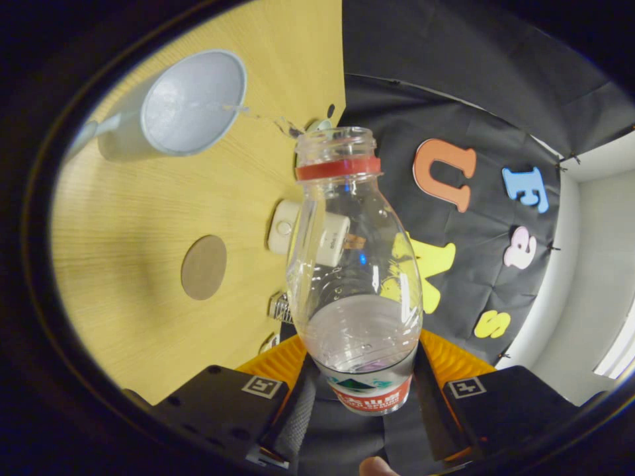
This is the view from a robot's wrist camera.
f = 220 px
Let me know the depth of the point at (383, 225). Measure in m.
0.080 metres from the camera.
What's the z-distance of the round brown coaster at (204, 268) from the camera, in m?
0.325 metres or so.
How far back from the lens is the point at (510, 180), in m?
The point at (510, 180) sits about 0.759 metres away.
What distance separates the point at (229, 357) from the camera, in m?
The depth is 0.420 metres.
